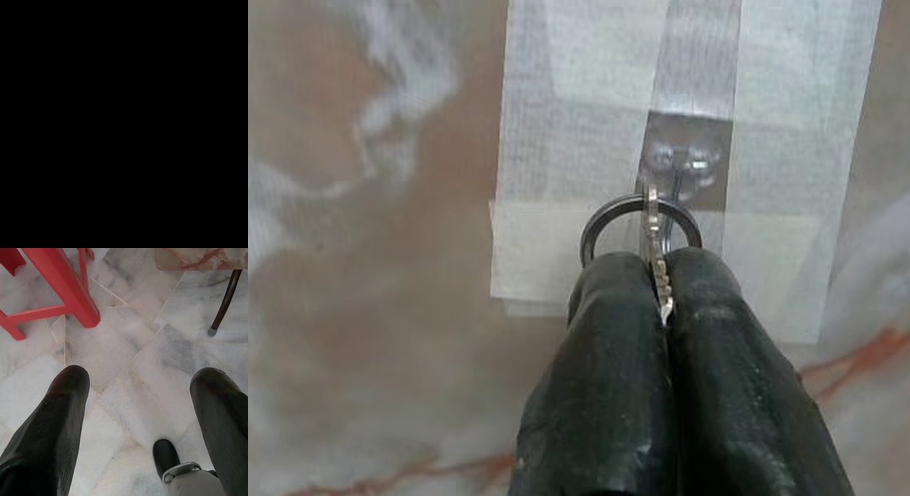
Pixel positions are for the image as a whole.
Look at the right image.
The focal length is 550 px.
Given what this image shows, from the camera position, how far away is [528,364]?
16.1cm

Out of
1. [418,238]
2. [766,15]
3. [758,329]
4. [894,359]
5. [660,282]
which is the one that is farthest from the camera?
[894,359]

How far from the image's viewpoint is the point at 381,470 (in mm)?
176

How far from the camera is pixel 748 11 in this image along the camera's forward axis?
118 mm

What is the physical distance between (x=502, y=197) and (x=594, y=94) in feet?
0.109

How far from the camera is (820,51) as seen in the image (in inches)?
4.81

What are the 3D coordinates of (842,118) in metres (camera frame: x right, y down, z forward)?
(0.065, -0.032, 0.131)

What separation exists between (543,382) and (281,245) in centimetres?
9.8

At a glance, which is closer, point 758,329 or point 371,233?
point 758,329

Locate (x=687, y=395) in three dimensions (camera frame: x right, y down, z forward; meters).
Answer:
(0.013, 0.017, 0.064)

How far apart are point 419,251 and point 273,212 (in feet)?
0.112

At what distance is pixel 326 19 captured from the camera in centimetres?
11.4

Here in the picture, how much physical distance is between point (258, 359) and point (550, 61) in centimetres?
11.1

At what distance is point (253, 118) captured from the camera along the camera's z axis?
0.400ft

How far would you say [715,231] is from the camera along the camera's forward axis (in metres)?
0.144

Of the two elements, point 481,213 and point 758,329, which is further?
point 481,213

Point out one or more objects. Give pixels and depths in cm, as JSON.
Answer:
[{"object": "key", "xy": [656, 262], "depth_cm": 10.7}]

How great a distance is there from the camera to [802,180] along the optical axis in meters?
0.139
